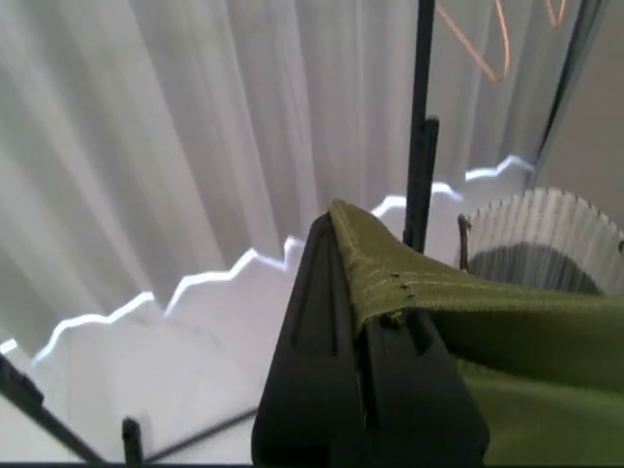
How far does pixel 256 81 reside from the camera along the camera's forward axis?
1.142 m

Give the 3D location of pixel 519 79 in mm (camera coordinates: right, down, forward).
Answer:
(755, -560, 1525)

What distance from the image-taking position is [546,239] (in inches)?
40.78

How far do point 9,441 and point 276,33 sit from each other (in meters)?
1.290

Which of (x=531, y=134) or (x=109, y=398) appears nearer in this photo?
(x=109, y=398)

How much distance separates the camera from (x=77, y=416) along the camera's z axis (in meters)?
1.128

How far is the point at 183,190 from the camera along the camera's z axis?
1241 mm

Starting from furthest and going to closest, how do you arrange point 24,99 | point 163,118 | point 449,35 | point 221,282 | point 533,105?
point 533,105 → point 221,282 → point 449,35 → point 163,118 → point 24,99

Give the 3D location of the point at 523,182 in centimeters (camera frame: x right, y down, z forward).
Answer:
(86.7, -21.0, 172.0)

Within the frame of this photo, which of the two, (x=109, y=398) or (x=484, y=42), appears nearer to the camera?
(x=109, y=398)

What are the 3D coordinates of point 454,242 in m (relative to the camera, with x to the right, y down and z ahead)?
(0.509, 0.031, 1.501)

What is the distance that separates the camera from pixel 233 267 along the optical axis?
57.84 inches

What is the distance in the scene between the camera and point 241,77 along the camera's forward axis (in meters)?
1.114

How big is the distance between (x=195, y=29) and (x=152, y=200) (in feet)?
1.609

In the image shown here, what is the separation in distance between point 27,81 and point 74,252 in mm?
489

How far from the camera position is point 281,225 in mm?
1453

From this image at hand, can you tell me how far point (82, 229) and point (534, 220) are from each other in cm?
120.4

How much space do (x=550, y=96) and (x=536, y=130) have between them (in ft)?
0.467

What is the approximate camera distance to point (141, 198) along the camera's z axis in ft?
3.941

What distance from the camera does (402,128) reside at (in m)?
1.441

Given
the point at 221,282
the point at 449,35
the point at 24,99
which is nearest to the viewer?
the point at 24,99

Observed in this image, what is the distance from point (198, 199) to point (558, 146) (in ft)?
4.174

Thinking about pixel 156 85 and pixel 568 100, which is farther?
pixel 568 100
